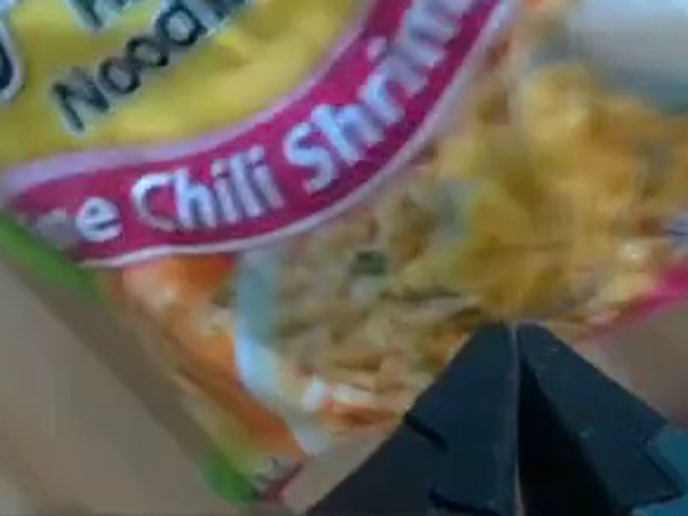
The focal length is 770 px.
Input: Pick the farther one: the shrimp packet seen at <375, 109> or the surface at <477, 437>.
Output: the shrimp packet seen at <375, 109>
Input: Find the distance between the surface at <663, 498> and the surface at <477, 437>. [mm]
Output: 18 millimetres
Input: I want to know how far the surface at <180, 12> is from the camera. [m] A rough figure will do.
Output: 0.11 metres
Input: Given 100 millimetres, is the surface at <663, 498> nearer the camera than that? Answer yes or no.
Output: yes
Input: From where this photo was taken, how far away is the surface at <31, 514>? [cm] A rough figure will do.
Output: 23 centimetres
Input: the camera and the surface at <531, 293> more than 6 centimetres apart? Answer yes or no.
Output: yes
